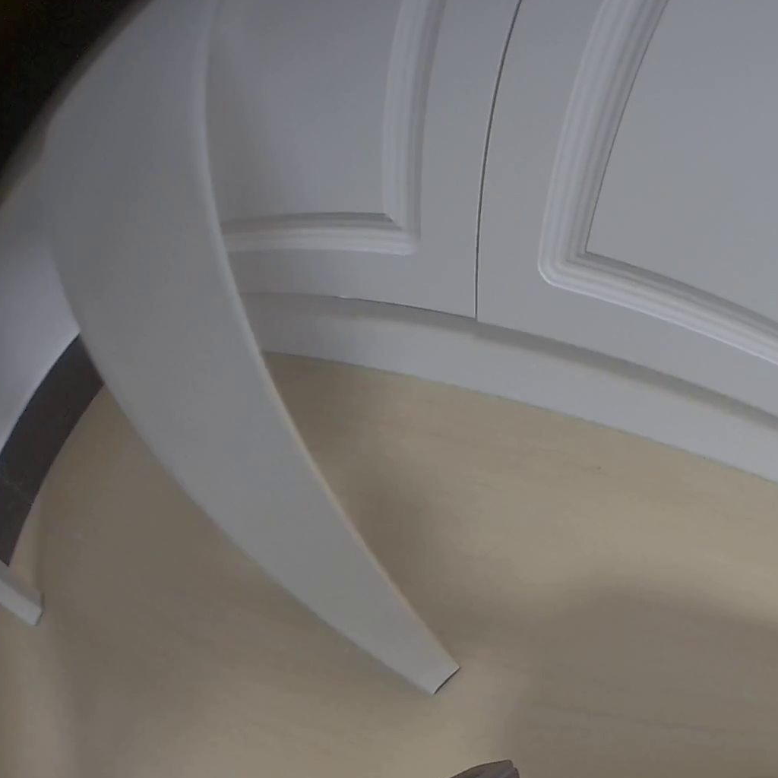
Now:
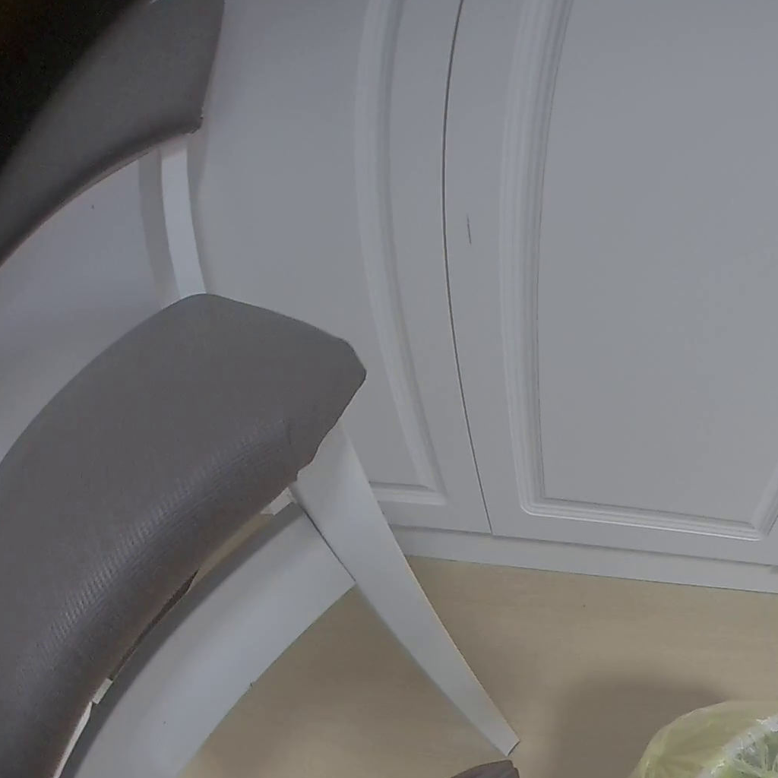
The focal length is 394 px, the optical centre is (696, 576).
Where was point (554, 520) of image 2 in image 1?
[587, 306]
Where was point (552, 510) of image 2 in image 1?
[590, 286]
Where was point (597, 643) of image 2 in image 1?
[614, 527]
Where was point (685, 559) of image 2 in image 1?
[768, 428]
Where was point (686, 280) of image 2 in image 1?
out of view
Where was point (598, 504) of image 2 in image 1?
[671, 290]
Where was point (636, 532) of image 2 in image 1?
[717, 357]
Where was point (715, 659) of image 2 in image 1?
out of view
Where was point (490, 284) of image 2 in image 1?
out of view
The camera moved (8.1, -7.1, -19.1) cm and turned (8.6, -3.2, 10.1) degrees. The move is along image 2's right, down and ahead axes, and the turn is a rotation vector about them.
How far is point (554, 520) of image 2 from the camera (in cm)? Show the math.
Same point in image 1: (587, 306)
Lens distortion: too large to triangulate
Estimated depth ~ 46.3 cm
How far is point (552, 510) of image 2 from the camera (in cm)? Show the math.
Same point in image 1: (590, 286)
Lens distortion: too large to triangulate
Estimated depth ~ 45.4 cm
